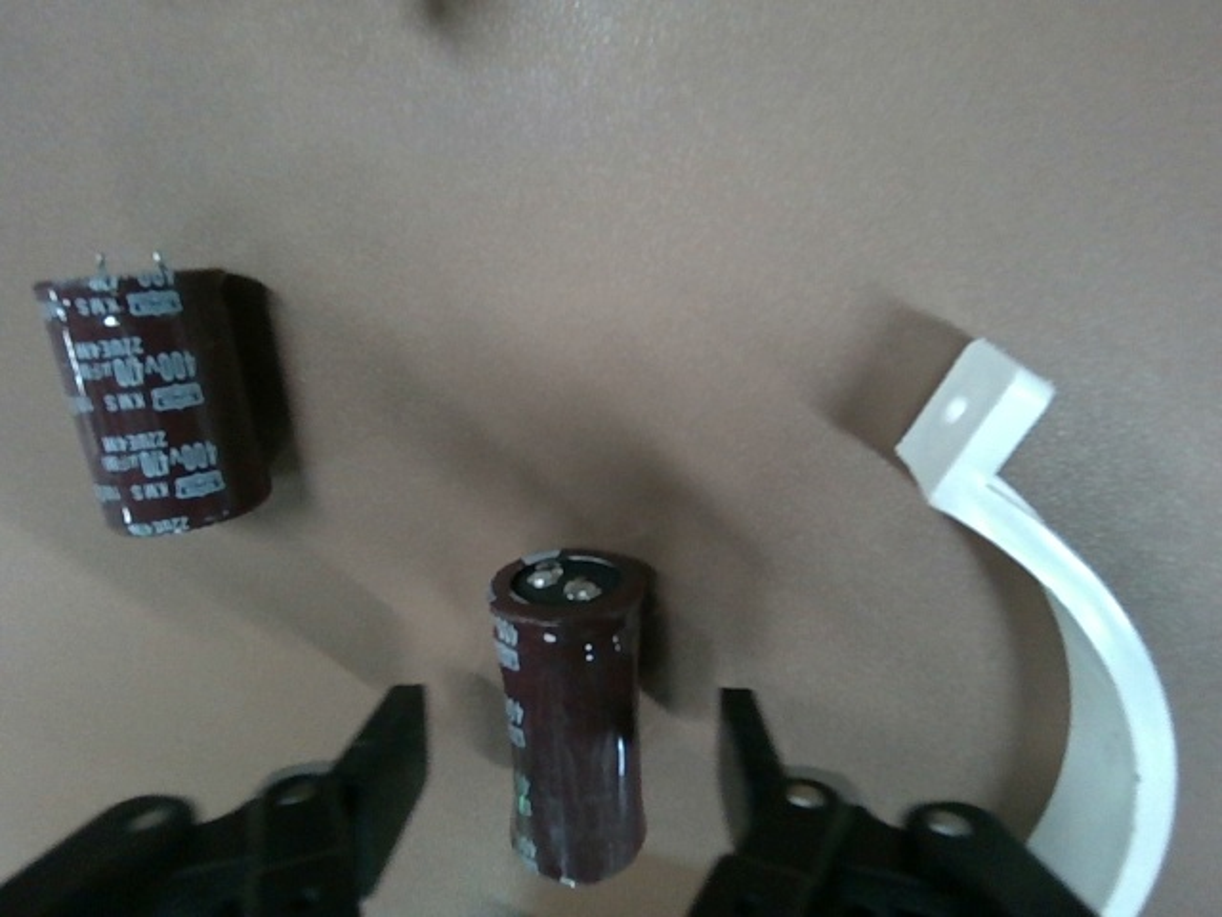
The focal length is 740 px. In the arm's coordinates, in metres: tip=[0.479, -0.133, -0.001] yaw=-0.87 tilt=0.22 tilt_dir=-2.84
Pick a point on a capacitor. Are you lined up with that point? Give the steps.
Capacitor: at (566, 606)
Spot straight below the gripper: (570, 746)
Error right in the picture ≈ 0.003 m
Error up in the picture ≈ 0.044 m
Picture right, in the arm's axes = (cos(yaw), sin(yaw)) = (cos(-0.87), sin(-0.87)) = (0.645, -0.764)
Picture up, in the arm's axes = (-sin(yaw), cos(yaw)) = (0.764, 0.645)
Move = error right × picture right + error up × picture up = 0.003 × (0.645, -0.764) + 0.044 × (0.764, 0.645) = (0.036, 0.026) m
Goal = tip + move = (0.479, -0.133) + (0.036, 0.026) = (0.515, -0.107) m
Length of the move = √(0.036² + 0.026²) = 0.044 m
Lined up (within 0.02 m)? 0.044 ≥ 0.02, so no
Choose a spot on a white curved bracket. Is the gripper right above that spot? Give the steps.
White curved bracket: at (1100, 835)
Spot straight below the gripper: (570, 746)
Error right in the picture ≈ 0.107 m
Error up in the picture ≈ -0.008 m
Picture right, in the arm's axes = (cos(yaw), sin(yaw)) = (cos(-0.87), sin(-0.87)) = (0.645, -0.764)
Picture up, in the arm's axes = (-sin(yaw), cos(yaw)) = (0.764, 0.645)
Move = error right × picture right + error up × picture up = 0.107 × (0.645, -0.764) + (-0.008) × (0.764, 0.645) = (0.063, -0.087) m
Goal = tip + move = (0.479, -0.133) + (0.063, -0.087) = (0.542, -0.220) m
Length of the move = √(0.063² + (-0.087)²) = 0.107 m
Lined up (within 0.02 m)? 0.107 ≥ 0.02, so no
